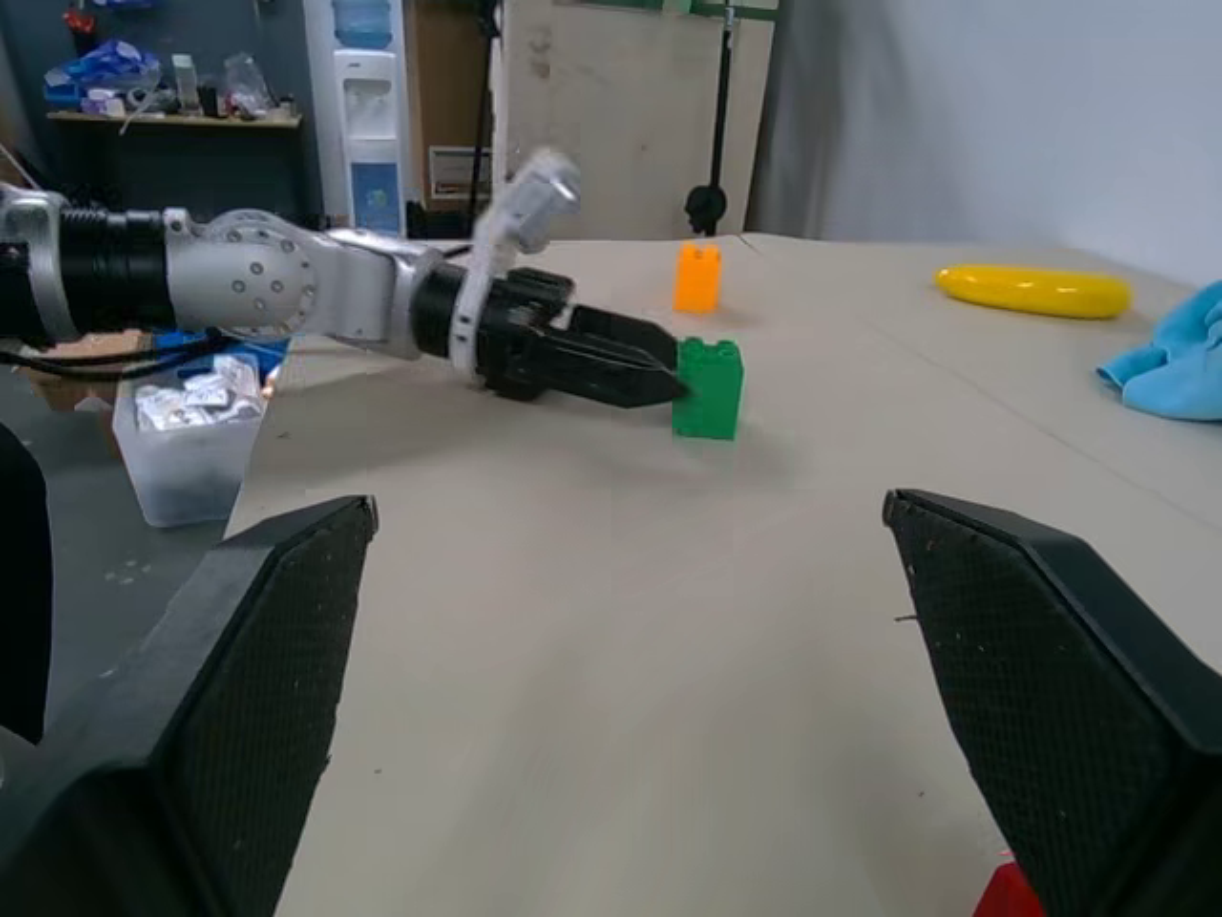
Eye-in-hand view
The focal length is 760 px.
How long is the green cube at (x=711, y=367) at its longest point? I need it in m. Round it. 0.04 m
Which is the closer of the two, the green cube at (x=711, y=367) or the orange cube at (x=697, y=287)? The green cube
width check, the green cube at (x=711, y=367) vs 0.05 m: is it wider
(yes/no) No
